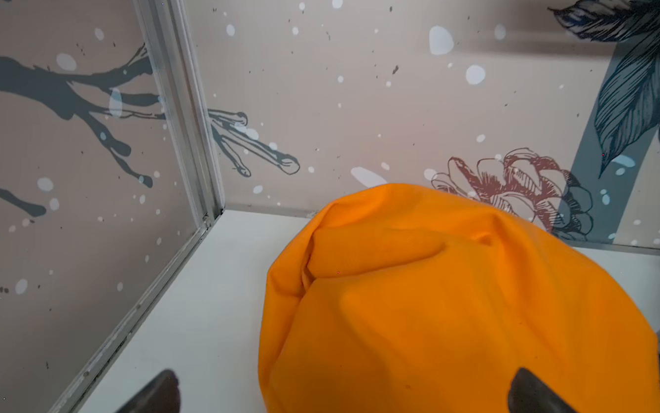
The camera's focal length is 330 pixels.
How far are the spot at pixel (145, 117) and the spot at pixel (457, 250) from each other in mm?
about 411 millimetres
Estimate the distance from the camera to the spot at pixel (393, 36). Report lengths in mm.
about 410 millimetres
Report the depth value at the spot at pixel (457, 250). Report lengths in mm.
about 251 millimetres
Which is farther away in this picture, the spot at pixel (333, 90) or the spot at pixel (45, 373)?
the spot at pixel (333, 90)
